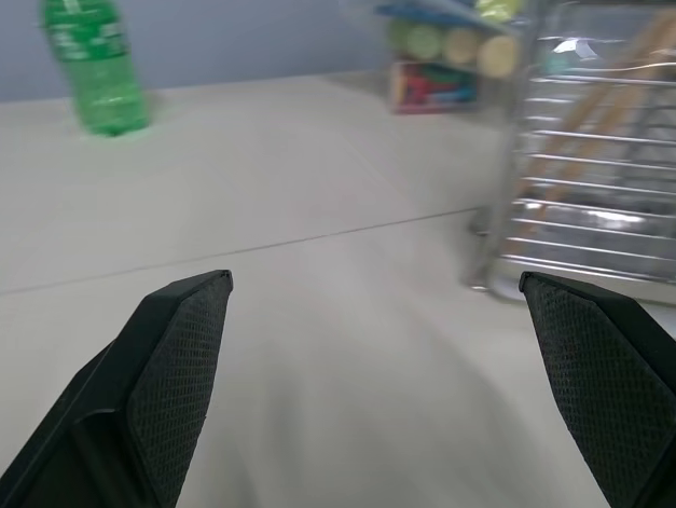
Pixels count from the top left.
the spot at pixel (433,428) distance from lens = 155 mm
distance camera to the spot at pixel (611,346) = 69 mm
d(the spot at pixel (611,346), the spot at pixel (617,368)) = 4 mm
